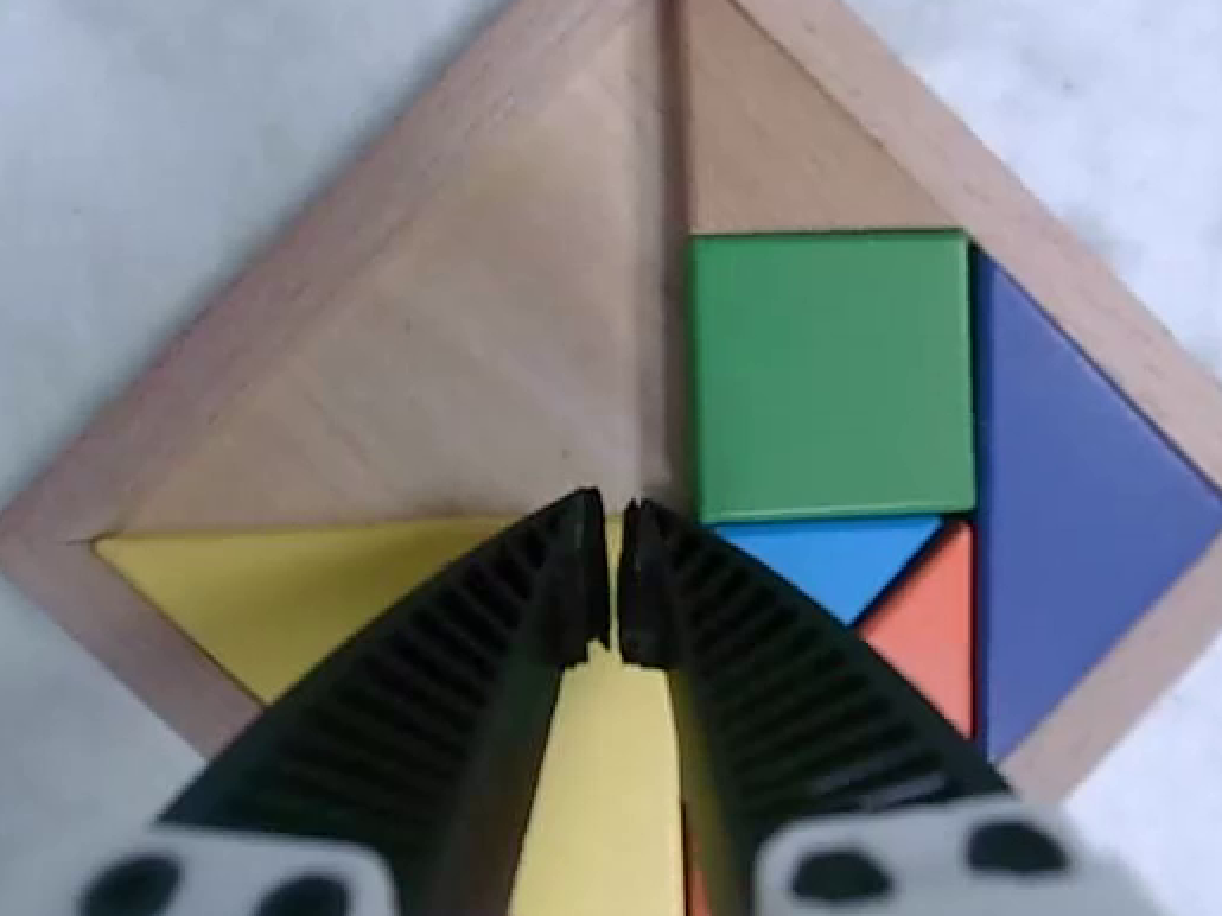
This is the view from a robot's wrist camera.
> To reach the yellow triangle at 269,601, does the green square need to go left or right, judging by the image?
left
> Determine whether the small light blue triangle at 838,561 must move left or right to become horizontally centred in the image.
left
> Does the green square have a width smaller than 20 millimetres? Answer yes or no.
no
> quick one: in the image, would the small light blue triangle at 838,561 go down or up to get to the green square?
up
> Using the green square as the origin, is the yellow triangle at 269,601 up or down along the image's vertical axis?
down
